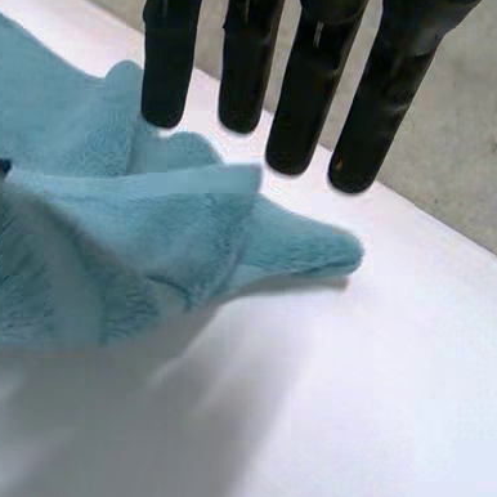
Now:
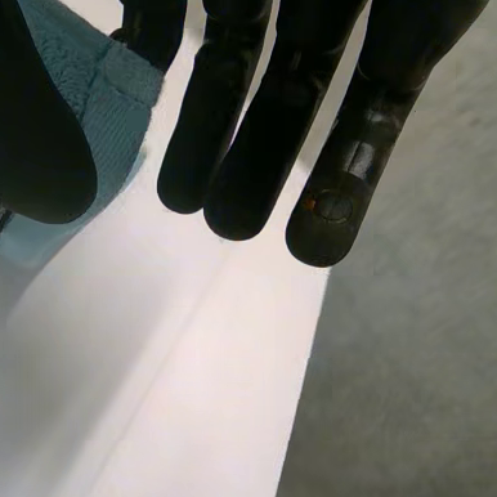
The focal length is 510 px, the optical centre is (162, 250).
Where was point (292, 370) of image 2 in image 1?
out of view
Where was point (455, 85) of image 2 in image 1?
out of view
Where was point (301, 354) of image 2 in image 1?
out of view
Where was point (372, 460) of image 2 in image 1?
out of view
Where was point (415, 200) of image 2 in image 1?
out of view
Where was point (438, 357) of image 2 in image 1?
out of view
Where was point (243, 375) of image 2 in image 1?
out of view
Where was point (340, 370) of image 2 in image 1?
out of view
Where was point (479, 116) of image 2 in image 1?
out of view
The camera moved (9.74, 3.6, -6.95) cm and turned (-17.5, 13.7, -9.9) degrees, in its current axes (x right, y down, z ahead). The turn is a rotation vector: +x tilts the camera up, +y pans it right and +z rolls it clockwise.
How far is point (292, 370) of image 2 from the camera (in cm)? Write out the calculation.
In image 1: out of view, so can't triangulate
Estimated depth ~ 47.0 cm
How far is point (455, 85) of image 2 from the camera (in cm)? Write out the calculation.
In image 1: out of view, so can't triangulate
Estimated depth ~ 63.3 cm
